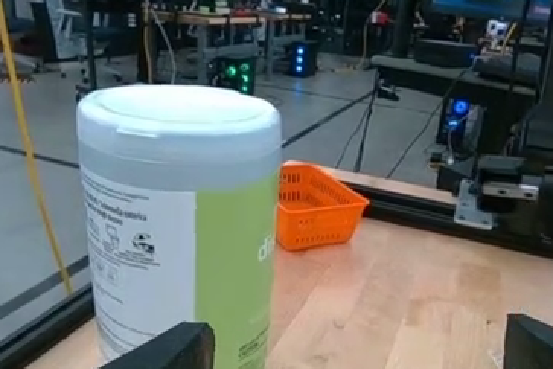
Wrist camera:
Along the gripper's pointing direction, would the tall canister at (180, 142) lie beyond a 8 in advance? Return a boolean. false
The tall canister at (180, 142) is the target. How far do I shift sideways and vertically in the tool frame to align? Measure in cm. 7.0 left; 2.2 up
